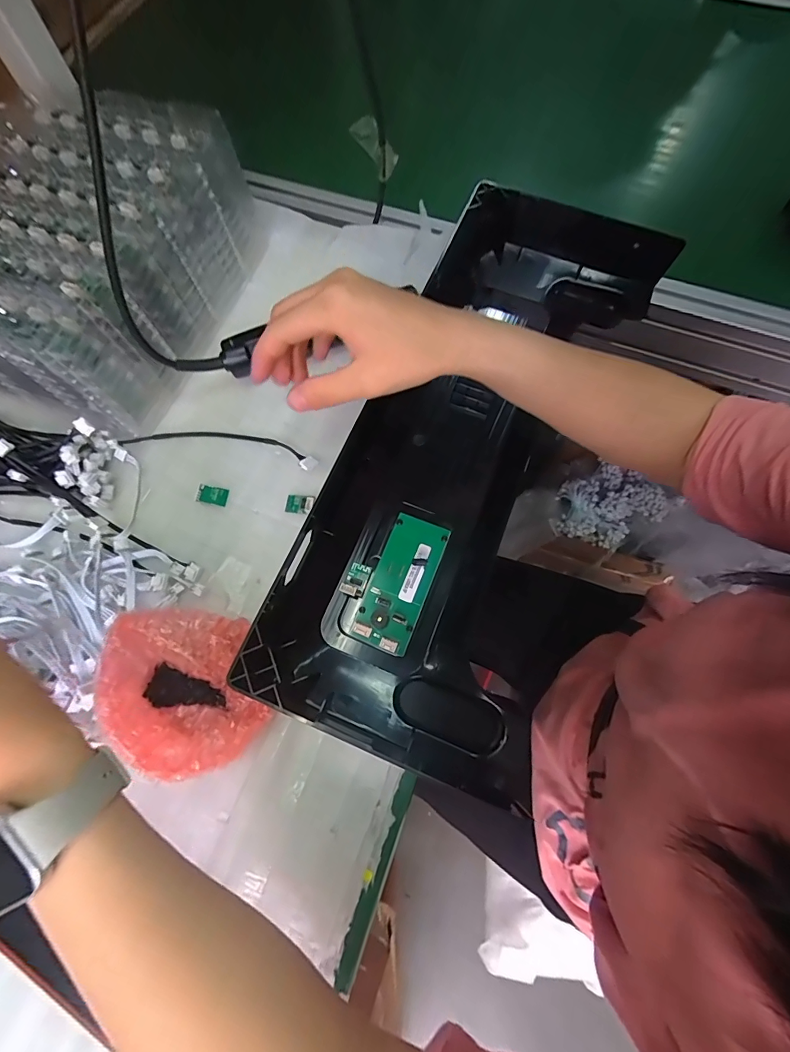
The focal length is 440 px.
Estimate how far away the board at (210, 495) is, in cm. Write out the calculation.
Endpoints: (197, 492), (228, 498)
Actual span ≈ 2.8 cm
Apparent span = √((228 - 197)² + (498 - 492)²) = 32 px
Distance = focal length · actual span / apparent span = 440 · 2.8 / 32 = 38.5 cm
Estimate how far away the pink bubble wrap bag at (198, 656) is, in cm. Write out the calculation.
Endpoints: (93, 709), (271, 709)
Actual span ≈ 12.5 cm
Apparent span = 271 - 93 = 178 px
Distance = focal length · actual span / apparent span = 440 · 12.5 / 178 = 30.9 cm
